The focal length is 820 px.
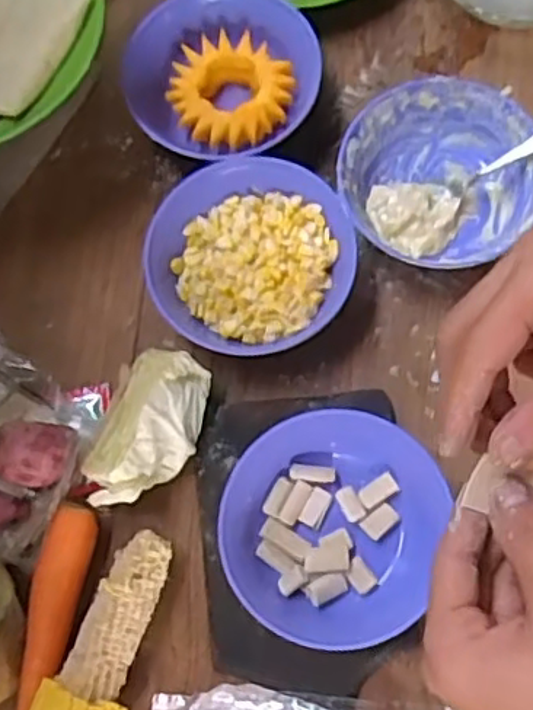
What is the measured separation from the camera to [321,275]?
2.004 feet

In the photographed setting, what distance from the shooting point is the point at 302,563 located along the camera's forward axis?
0.540 meters

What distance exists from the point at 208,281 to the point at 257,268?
0.038 m

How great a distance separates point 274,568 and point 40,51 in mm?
400

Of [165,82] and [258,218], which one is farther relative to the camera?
[165,82]

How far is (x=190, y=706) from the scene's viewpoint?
1.682 feet

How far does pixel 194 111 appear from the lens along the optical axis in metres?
0.671

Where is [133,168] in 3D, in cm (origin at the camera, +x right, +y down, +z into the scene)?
(-11.1, -15.5, 69.2)

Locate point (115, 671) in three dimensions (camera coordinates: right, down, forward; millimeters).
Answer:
(-97, 205, 517)

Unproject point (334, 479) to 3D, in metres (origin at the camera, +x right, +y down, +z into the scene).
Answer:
(0.047, 0.087, 0.558)

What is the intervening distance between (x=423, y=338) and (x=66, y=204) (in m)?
0.320

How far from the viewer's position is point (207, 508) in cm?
56.9

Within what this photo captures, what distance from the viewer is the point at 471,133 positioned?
2.137 feet

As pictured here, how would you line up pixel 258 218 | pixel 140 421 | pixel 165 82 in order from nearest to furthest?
pixel 140 421 < pixel 258 218 < pixel 165 82

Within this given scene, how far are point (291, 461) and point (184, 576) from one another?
0.363ft

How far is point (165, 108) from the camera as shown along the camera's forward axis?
0.676m

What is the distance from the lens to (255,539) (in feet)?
1.809

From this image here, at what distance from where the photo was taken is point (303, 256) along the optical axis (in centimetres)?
61.4

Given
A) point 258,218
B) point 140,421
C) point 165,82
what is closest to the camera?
point 140,421

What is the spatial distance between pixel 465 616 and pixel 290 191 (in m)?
0.396

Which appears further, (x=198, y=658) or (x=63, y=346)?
(x=63, y=346)

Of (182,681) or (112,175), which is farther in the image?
(112,175)

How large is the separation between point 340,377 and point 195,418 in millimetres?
114
